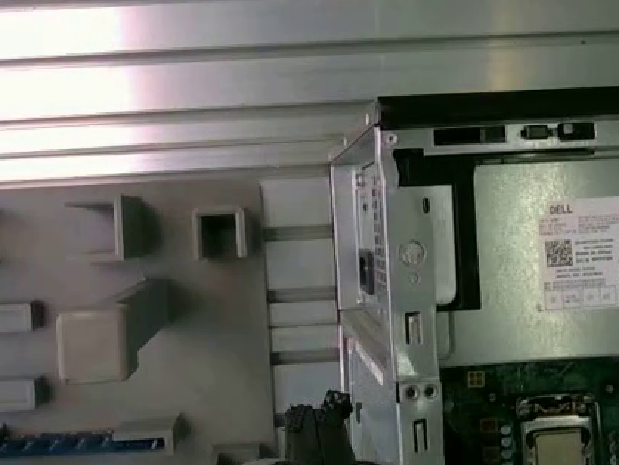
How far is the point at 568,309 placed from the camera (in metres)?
0.230

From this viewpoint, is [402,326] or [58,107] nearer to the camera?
[402,326]

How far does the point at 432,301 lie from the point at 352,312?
151mm

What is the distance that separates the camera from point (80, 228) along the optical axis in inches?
14.21

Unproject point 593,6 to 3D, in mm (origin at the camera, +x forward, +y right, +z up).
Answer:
(390, 188, 150)

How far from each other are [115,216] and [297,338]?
0.454ft

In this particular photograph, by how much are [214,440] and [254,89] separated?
0.225 meters

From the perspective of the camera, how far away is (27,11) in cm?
36.2

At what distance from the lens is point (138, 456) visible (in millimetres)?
365

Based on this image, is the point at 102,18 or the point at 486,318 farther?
the point at 102,18

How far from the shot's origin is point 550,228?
22.8cm

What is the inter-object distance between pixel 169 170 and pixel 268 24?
4.51 inches

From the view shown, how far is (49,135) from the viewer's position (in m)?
0.365

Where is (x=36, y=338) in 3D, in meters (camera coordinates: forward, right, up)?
(0.360, -0.171, -0.067)

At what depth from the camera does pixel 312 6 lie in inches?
14.78

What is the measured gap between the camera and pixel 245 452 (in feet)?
1.207

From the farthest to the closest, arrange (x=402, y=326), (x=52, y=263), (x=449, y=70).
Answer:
(x=449, y=70)
(x=52, y=263)
(x=402, y=326)
